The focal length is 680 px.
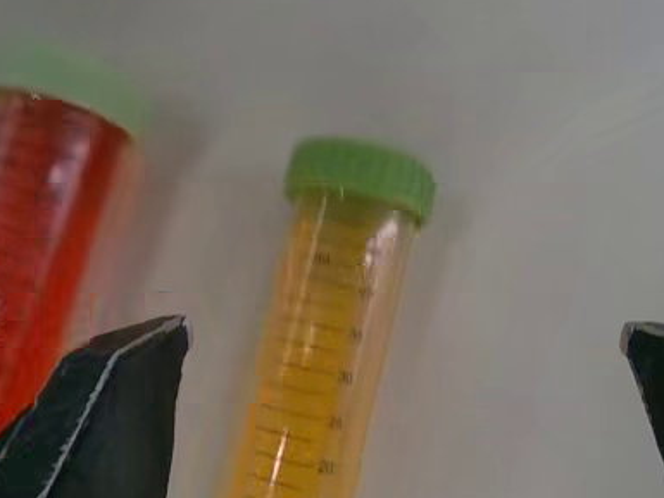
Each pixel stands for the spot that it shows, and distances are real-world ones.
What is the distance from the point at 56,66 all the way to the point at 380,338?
96 millimetres

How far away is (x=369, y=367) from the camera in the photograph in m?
0.16

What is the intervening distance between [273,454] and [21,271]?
67mm

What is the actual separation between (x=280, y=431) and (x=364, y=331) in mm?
29

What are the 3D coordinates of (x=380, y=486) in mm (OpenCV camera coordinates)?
(12, 58, 166)

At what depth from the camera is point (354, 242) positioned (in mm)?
153

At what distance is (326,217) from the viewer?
0.15 m

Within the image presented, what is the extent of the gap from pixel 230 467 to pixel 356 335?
0.155 ft

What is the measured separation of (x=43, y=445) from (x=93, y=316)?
0.354ft

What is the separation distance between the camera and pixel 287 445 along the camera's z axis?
14.9 cm

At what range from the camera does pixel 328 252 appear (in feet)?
0.50

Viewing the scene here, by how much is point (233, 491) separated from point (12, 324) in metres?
0.06

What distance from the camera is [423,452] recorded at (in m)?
0.17

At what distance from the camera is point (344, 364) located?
152 millimetres

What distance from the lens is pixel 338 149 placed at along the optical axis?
0.15 m

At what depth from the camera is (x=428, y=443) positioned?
0.548 ft

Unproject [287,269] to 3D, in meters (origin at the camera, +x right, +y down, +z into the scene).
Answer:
(-0.010, 0.005, 0.155)

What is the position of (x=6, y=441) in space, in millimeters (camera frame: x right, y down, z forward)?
(-31, 18, 64)
